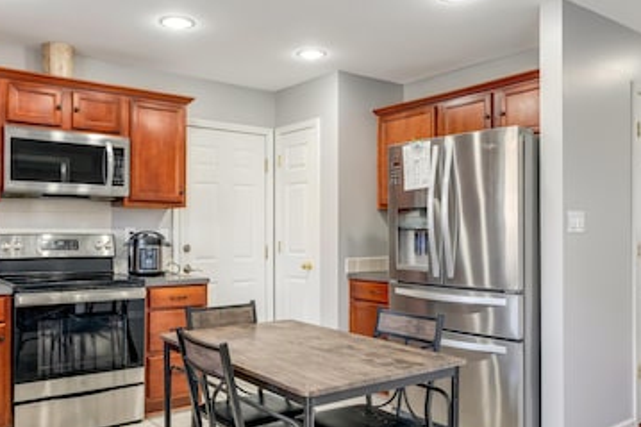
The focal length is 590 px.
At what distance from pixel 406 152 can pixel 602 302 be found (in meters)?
1.44

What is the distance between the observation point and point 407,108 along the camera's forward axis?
4449 mm

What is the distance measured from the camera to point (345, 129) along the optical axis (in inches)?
179

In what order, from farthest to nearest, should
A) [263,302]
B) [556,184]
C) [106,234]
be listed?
[263,302] → [106,234] → [556,184]

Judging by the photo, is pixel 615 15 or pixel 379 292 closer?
pixel 615 15

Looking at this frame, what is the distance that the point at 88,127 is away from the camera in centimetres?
382

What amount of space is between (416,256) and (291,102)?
1.91m

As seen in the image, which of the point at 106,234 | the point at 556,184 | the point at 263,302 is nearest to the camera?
the point at 556,184

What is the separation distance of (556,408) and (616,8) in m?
2.20

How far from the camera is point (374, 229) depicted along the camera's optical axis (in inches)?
186

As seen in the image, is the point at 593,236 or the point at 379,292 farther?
the point at 379,292

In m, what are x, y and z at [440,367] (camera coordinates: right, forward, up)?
(0.40, 1.98, -0.52)

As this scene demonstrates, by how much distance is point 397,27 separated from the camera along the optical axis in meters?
3.65

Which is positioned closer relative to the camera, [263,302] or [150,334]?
[150,334]

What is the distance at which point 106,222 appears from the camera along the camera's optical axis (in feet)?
13.7

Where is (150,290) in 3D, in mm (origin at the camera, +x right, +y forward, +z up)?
(-1116, 3790, -507)

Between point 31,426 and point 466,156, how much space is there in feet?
9.64

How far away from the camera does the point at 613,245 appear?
3.52 m

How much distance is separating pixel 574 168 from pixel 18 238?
3.41 metres

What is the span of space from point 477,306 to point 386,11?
1728mm

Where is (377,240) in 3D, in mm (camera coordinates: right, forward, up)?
(454, 4763, -222)

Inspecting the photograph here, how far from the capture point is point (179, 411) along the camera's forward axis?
3826 mm

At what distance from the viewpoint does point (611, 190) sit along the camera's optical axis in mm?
3516
